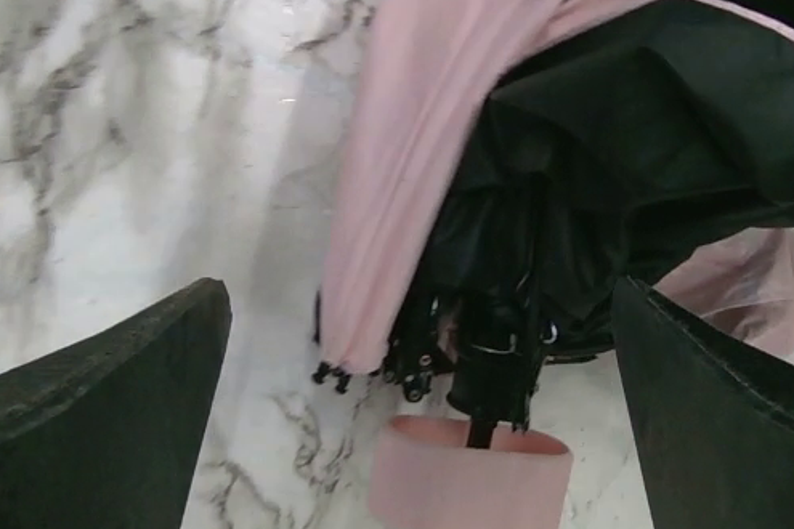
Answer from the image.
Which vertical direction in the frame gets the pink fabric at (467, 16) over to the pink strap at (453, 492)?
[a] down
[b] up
[a]
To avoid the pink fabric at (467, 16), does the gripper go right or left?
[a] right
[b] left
[b]
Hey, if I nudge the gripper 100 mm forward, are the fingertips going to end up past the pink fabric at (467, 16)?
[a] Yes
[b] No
[a]
